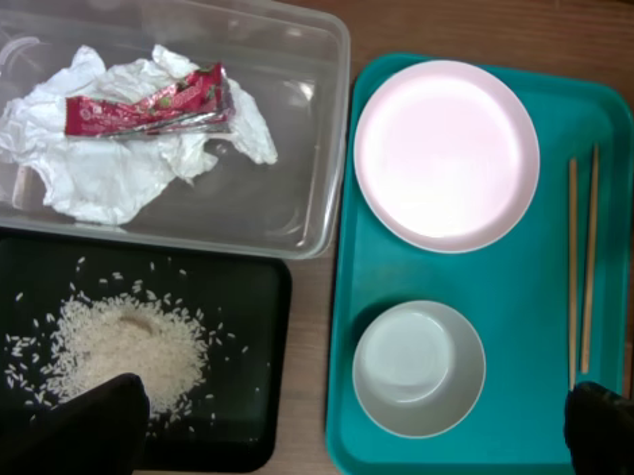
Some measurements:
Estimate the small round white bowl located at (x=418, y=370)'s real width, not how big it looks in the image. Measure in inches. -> approximately 4.8 inches
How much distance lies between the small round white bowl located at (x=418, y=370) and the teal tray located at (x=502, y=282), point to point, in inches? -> approximately 4.9 inches
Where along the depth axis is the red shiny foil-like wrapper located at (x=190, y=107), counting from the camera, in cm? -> approximately 36.2 centimeters
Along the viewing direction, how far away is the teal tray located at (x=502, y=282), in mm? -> approximately 450 millimeters
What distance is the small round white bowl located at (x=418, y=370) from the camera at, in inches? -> approximately 16.9 inches
